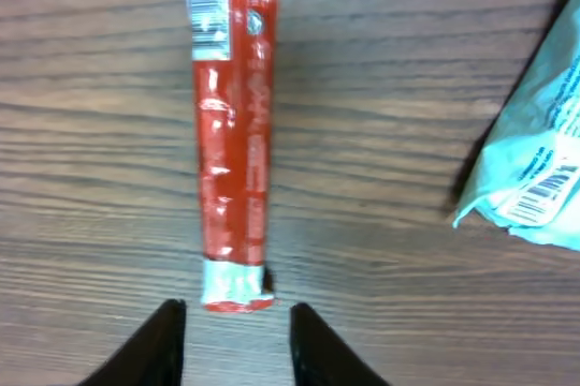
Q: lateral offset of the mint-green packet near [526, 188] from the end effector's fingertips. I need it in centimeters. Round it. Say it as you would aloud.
right by ten centimetres

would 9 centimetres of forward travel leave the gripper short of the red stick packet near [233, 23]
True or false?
false

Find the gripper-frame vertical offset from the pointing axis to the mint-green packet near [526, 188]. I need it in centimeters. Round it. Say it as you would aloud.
up by two centimetres

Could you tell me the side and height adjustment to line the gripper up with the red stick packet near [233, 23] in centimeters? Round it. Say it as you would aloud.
left by zero centimetres, then up by seven centimetres

